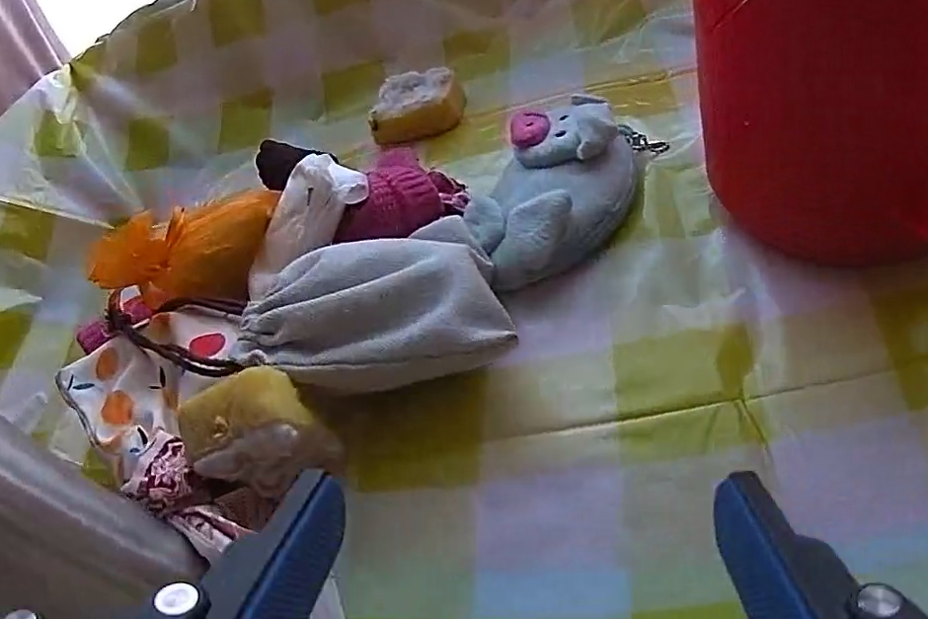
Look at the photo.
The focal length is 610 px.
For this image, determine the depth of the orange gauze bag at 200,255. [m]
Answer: Roughly 0.275m.
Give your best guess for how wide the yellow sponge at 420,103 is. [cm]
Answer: That'd be about 6.9cm.
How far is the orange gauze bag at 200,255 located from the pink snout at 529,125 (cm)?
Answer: I'd say 18.5cm.
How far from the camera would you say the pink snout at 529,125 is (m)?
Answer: Looks like 0.311m.
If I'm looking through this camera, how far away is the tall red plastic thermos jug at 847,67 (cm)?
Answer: The camera is 17.1cm from the tall red plastic thermos jug at 847,67.
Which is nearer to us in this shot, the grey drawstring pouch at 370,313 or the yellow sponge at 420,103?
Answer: The grey drawstring pouch is the nearer one.
